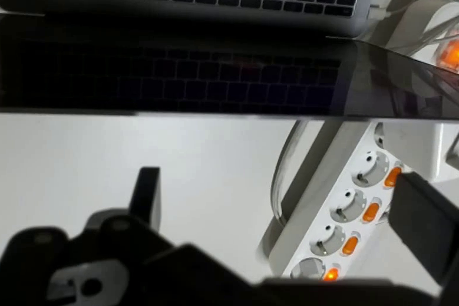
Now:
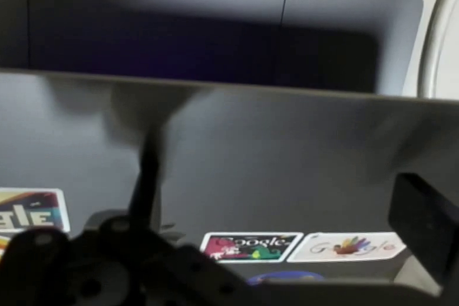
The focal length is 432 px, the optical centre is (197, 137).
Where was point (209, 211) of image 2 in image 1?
out of view
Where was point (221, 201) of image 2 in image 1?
out of view
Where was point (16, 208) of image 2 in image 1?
out of view
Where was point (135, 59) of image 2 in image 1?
out of view
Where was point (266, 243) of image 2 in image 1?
out of view
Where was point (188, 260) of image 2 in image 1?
on the gripper
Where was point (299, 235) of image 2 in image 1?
out of view
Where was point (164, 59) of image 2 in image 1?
out of view
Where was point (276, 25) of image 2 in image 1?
out of view
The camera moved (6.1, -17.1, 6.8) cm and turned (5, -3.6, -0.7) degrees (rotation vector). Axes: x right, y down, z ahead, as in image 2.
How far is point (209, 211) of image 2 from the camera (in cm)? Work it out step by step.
Same point in image 1: out of view, so can't triangulate
Estimated depth ≈ 17.8 cm
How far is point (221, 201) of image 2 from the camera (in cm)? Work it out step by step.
Same point in image 1: out of view, so can't triangulate
Estimated depth ≈ 17.4 cm
